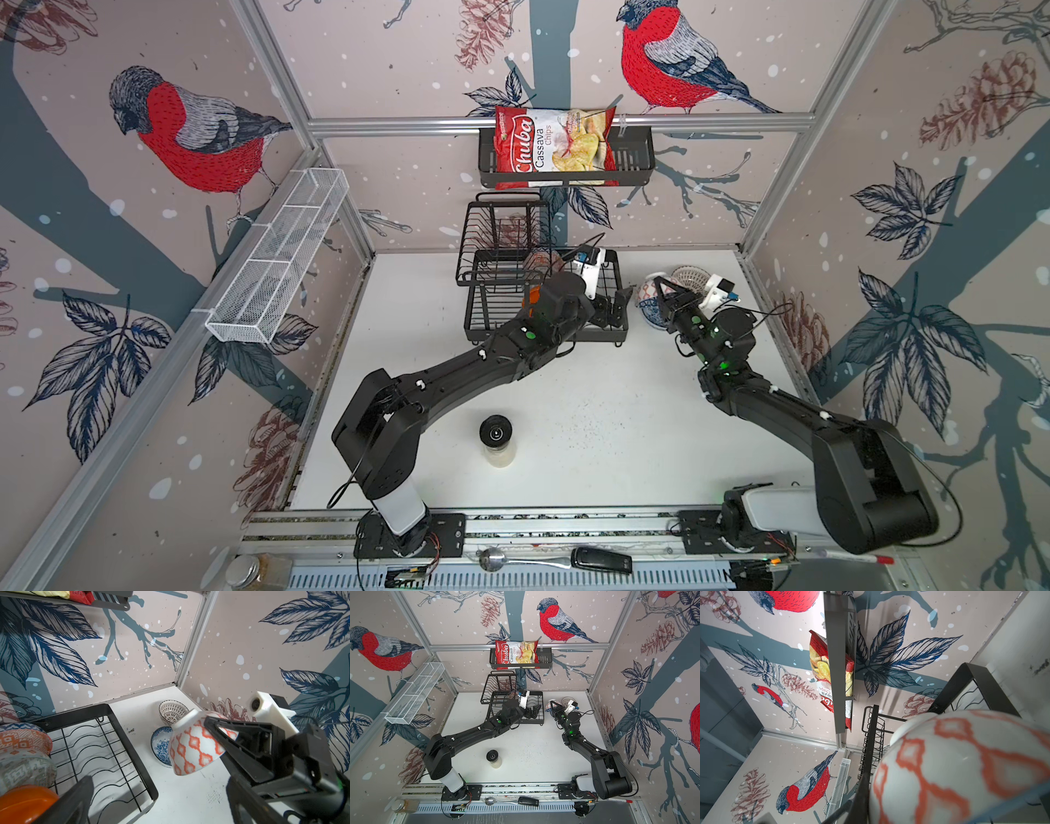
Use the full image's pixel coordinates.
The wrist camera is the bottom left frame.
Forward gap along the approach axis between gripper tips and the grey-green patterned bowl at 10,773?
12.4cm more.

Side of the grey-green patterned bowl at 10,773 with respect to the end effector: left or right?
It's left for the grey-green patterned bowl at 10,773.

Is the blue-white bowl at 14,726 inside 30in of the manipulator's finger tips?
Yes.

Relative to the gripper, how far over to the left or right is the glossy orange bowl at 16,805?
For the glossy orange bowl at 16,805: 19.2cm left.

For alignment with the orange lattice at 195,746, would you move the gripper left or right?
Right!

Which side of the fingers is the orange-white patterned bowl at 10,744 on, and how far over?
That's 26.2cm left.

